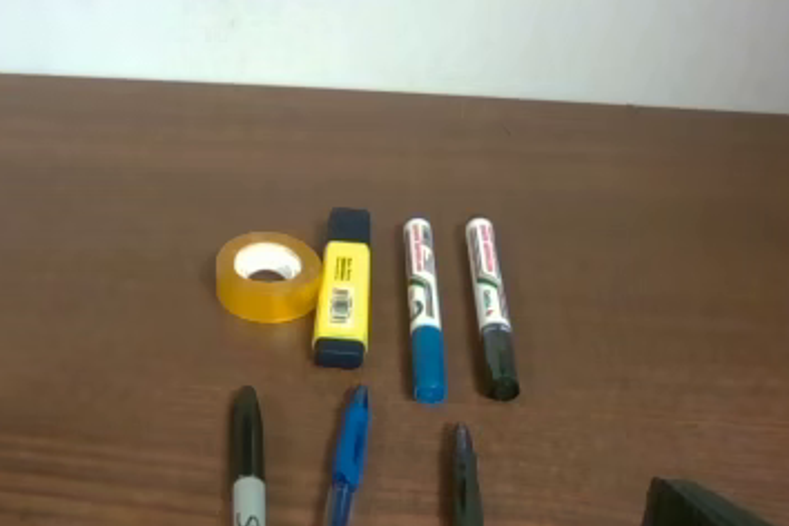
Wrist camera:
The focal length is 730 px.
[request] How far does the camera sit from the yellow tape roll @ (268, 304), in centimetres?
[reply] 36.7
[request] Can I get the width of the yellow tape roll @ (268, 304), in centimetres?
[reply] 5.3
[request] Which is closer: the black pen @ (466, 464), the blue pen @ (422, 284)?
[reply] black pen
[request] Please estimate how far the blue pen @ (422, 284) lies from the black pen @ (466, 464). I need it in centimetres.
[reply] 10.9
